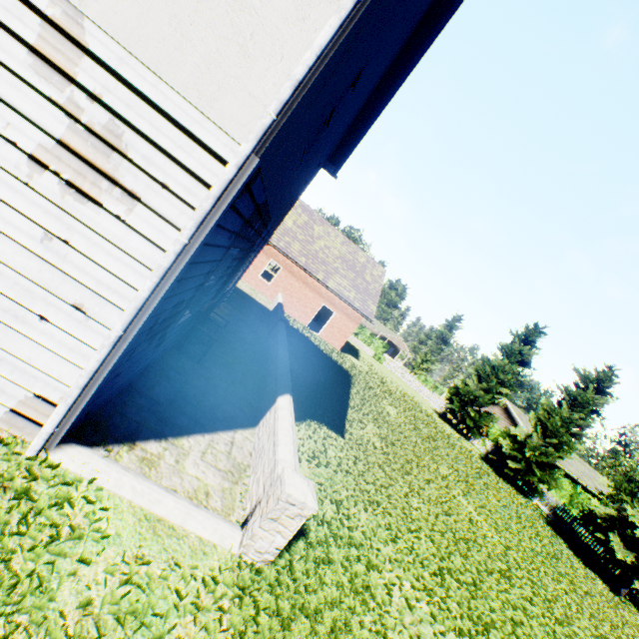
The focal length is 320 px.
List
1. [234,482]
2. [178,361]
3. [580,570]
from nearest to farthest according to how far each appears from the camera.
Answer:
[234,482] < [178,361] < [580,570]

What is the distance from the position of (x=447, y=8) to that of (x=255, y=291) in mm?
16775

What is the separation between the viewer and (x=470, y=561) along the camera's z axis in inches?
298

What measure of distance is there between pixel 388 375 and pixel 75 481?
32.0 meters

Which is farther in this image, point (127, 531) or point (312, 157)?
point (312, 157)

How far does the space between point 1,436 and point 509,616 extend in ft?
29.7

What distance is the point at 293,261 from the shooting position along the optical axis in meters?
22.3

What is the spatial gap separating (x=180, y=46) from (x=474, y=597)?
371 inches

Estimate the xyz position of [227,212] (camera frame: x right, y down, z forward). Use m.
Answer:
(-0.91, -1.06, 3.16)

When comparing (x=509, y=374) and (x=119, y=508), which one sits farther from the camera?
(x=509, y=374)

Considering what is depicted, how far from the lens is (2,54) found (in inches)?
98.7

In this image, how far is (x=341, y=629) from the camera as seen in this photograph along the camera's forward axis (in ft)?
11.6

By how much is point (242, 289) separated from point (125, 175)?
1651 cm

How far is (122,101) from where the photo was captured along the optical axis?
8.74ft

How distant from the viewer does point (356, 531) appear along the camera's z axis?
5.59 m

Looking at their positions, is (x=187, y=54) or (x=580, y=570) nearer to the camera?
(x=187, y=54)

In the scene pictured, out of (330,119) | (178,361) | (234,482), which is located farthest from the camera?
(178,361)

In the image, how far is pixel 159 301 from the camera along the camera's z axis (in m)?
3.00

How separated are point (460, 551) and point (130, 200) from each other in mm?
9590

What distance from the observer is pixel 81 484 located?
311 cm

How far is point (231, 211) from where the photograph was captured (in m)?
3.29

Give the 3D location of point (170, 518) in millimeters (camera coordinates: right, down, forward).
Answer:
(-1584, 2114, 3391)

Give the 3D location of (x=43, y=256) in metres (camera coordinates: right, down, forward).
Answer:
(-2.44, -0.56, 2.82)
